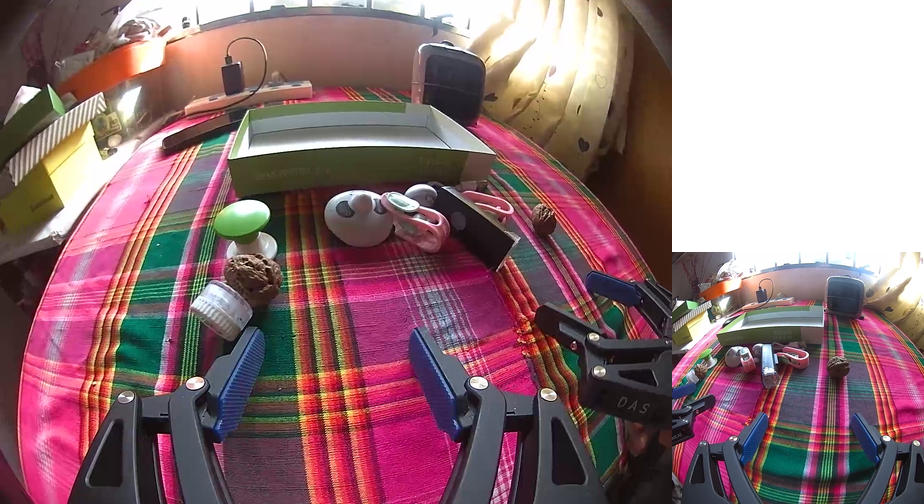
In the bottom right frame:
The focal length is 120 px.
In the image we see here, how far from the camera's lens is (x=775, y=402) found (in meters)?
0.14

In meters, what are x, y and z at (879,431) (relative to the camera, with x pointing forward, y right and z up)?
(0.096, 0.086, -0.057)

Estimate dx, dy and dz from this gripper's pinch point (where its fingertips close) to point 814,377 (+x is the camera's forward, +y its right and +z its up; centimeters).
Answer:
(2.9, 1.0, 4.1)

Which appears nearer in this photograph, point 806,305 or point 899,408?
point 899,408

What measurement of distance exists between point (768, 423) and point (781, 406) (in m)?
0.02

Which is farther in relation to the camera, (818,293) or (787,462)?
(818,293)

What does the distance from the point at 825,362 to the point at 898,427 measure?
0.452 feet

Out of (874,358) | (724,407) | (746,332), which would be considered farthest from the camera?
(746,332)

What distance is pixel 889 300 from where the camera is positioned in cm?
33.7

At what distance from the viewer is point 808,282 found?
18.73 inches

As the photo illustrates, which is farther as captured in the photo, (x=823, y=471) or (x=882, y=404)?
(x=882, y=404)

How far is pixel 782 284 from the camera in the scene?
510mm

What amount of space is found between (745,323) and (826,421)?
0.36 m

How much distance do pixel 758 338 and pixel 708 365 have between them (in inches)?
4.69

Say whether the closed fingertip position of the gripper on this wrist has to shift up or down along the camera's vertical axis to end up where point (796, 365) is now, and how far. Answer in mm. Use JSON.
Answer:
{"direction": "up", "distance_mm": 58}

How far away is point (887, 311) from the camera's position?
40.1 centimetres

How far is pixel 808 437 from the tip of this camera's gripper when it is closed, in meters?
0.03

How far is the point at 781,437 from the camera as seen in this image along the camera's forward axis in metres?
0.11

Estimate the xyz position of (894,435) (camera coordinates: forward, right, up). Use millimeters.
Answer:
(88, 106, -63)

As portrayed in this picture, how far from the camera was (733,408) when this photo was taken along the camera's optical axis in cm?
13.1

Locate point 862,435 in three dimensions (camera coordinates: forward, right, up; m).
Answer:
(0.076, 0.050, -0.045)

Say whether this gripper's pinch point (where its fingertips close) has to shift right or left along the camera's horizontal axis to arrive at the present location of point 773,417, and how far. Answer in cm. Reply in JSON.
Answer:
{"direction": "left", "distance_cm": 4.0}

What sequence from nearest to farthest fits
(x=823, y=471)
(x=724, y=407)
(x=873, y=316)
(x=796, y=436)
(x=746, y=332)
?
(x=823, y=471)
(x=796, y=436)
(x=724, y=407)
(x=746, y=332)
(x=873, y=316)

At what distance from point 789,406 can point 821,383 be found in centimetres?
5.1

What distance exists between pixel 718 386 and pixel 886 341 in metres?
0.36

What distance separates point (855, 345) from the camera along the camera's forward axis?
0.20 metres

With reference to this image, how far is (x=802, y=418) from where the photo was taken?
0.12 metres
